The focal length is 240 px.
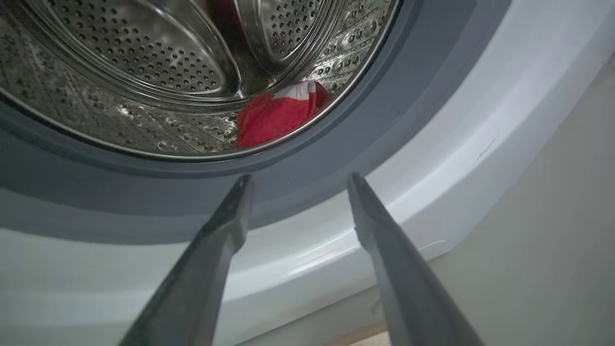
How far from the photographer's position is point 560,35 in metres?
0.16

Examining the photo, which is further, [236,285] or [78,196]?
[236,285]

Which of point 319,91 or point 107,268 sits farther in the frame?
point 319,91

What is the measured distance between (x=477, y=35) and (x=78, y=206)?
0.27m

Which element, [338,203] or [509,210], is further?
[509,210]

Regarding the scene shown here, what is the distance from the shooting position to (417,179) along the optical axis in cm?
24.3

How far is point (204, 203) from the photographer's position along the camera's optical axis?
19.1cm

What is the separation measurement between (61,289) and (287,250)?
18.6 cm

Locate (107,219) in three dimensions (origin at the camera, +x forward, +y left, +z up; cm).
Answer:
(15.0, 12.8, -3.4)

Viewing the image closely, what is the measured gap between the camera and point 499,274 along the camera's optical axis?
1.435 feet

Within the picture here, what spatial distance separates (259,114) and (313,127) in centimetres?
9.6

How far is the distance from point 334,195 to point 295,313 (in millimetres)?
268

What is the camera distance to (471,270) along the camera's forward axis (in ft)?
1.47

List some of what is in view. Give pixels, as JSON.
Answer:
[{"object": "steel drum", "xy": [158, 67]}]

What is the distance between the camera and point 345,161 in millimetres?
196

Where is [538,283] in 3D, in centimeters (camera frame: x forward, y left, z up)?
(41.8, -43.2, -21.7)

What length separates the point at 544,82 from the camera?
0.588 ft

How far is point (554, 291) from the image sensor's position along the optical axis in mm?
404
